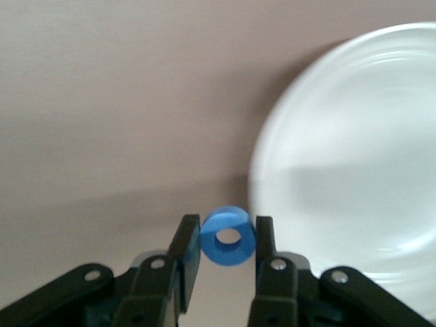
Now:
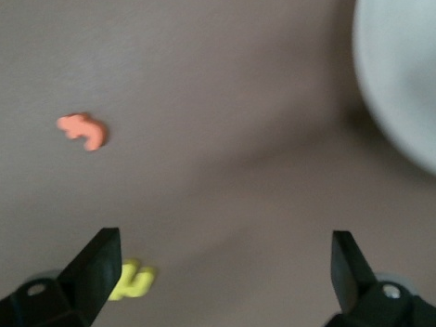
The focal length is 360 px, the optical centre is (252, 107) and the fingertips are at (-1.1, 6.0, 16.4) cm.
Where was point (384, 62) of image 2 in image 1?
[285, 152]
